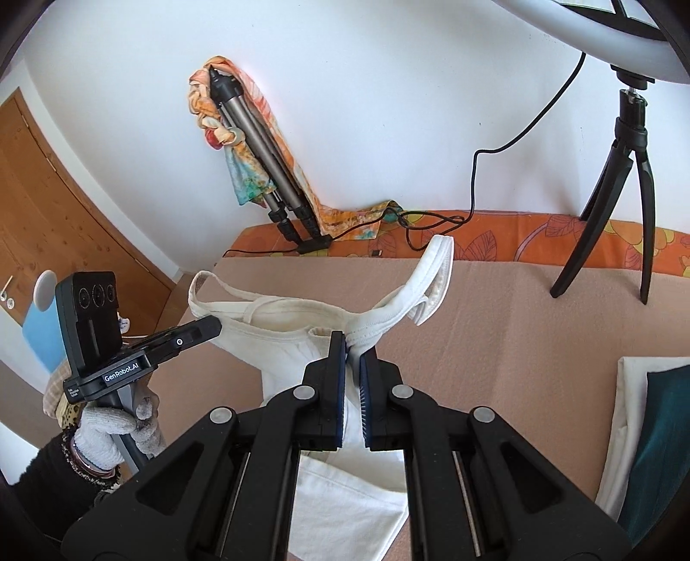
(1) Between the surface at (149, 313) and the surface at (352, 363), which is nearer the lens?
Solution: the surface at (352, 363)
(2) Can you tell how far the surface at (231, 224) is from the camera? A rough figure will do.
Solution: 27 inches
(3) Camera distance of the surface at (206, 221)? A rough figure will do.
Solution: 29 inches
